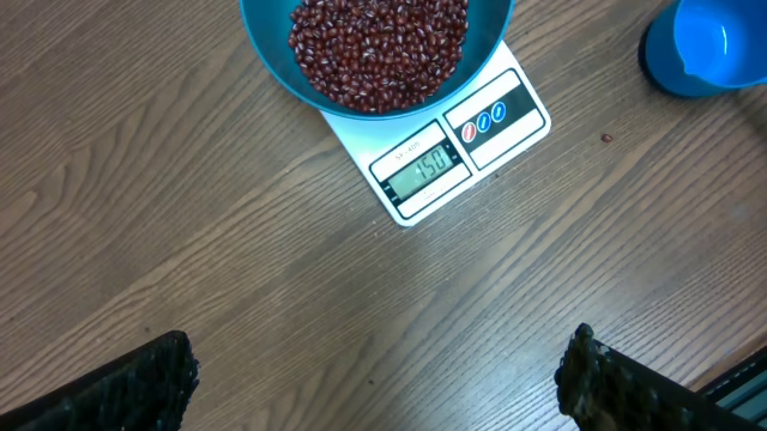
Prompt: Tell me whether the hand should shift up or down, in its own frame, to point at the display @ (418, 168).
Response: down

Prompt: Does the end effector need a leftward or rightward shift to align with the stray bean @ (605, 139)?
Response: right

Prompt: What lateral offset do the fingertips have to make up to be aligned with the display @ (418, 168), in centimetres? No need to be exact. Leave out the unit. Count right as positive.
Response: +3

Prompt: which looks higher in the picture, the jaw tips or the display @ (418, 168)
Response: the display @ (418, 168)

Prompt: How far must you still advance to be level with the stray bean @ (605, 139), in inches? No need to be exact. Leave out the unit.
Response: 10

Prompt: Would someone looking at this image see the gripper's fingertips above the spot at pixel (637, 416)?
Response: yes

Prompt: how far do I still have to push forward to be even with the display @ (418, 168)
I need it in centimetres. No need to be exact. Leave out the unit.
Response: 24

